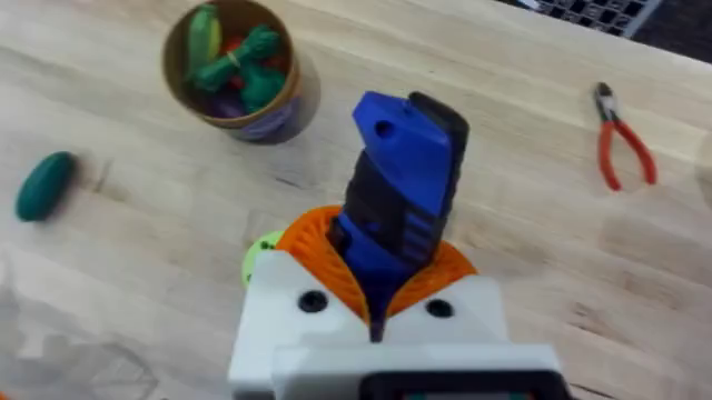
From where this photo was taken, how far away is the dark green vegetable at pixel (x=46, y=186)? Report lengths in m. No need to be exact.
about 0.47 m
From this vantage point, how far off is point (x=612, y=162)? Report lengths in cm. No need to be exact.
about 49 cm
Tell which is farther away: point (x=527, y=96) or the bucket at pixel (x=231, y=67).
point (x=527, y=96)
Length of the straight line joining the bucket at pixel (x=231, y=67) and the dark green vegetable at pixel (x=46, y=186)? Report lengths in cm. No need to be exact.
about 26 cm
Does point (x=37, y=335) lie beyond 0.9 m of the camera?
no
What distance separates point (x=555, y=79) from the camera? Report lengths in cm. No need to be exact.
about 51 cm
